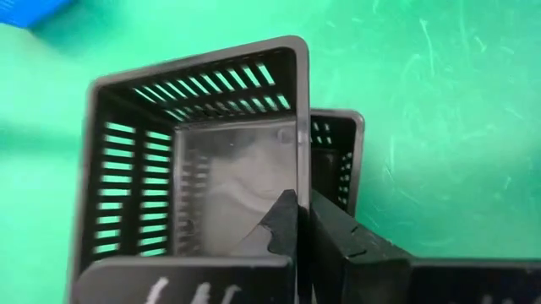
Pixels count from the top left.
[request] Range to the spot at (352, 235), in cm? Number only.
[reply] 6.8
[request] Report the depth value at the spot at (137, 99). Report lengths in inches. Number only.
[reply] 6.0
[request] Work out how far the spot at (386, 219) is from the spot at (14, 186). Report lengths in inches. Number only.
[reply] 15.7
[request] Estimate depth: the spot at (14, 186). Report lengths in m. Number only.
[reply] 0.314
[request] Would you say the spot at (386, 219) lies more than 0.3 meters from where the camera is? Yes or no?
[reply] No.
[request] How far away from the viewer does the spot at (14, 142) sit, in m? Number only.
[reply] 0.324
